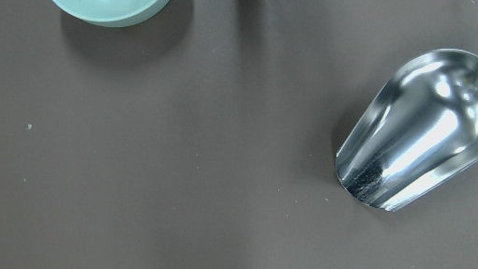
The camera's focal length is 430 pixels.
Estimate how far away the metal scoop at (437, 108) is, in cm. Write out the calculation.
Actual span ≈ 9.7 cm
Opposite edges: (409, 62), (471, 164)
Span in the image = √((471 - 409)² + (164 - 62)²) = 119 px
Depth = focal length · actual span / span in the image = 430 · 9.7 / 119 = 35.1 cm
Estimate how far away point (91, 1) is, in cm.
41.9
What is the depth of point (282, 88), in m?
0.406
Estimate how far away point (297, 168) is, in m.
0.397
